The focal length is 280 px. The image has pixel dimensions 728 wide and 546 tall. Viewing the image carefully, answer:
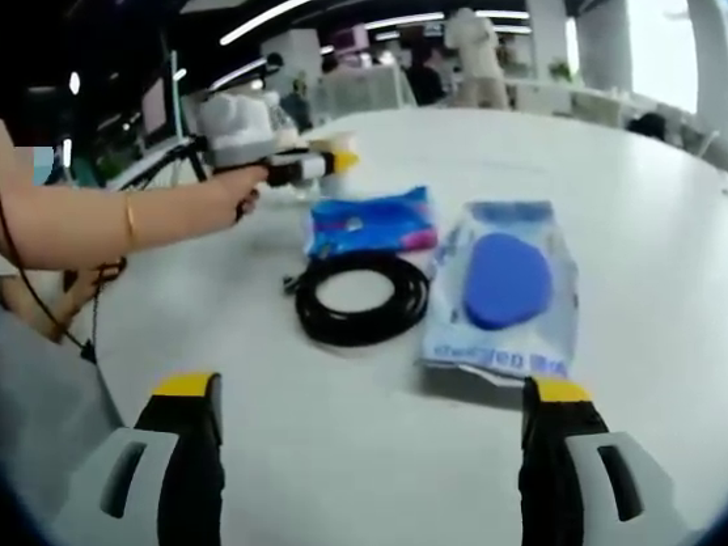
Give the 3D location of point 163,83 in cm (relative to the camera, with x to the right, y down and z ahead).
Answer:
(-51.9, -47.5, 44.1)

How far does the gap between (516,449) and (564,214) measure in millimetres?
280

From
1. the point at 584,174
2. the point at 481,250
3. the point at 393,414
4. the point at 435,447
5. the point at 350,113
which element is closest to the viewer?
the point at 435,447

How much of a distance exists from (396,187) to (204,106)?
0.280 meters

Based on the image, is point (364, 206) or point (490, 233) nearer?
point (490, 233)

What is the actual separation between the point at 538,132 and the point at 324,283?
659 mm

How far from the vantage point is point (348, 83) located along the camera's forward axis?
1331 millimetres

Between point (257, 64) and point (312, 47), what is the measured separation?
1.200 metres

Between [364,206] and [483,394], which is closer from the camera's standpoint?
[483,394]

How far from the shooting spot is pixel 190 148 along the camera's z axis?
0.222m

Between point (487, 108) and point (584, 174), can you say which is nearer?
point (584, 174)

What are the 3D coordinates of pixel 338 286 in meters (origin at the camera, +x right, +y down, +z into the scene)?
(-0.023, 0.012, 0.254)

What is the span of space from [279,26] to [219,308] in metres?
6.266

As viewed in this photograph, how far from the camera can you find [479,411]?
0.474 feet

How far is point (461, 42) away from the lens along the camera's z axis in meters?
1.713

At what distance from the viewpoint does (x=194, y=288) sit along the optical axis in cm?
29.6

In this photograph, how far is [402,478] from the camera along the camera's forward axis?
0.124 m

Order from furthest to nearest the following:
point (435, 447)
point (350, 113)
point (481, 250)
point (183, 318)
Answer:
point (350, 113) > point (183, 318) > point (481, 250) > point (435, 447)

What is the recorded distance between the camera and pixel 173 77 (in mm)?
421

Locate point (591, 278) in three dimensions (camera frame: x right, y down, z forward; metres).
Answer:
(0.209, 0.008, 0.194)

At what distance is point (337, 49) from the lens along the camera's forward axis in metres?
2.611

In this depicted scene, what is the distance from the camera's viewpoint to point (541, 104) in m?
2.027

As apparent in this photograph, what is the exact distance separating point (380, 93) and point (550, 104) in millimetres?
2090
